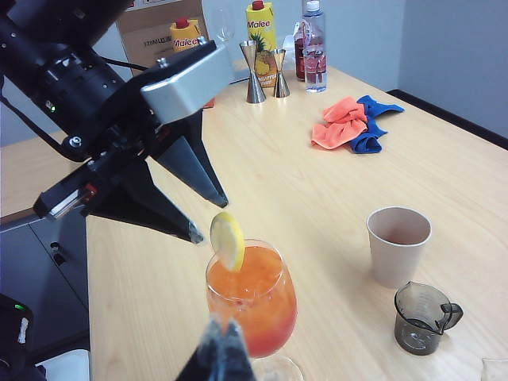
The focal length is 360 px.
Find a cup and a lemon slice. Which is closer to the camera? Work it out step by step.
Cup: pixel (399, 230), depth ≈ 49.2 cm
Lemon slice: pixel (226, 236), depth ≈ 30.5 cm
Comparison: 30.5 < 49.2
Closer to the camera: lemon slice
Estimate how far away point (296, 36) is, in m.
1.08
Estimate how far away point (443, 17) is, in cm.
206.4
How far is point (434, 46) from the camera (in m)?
2.21
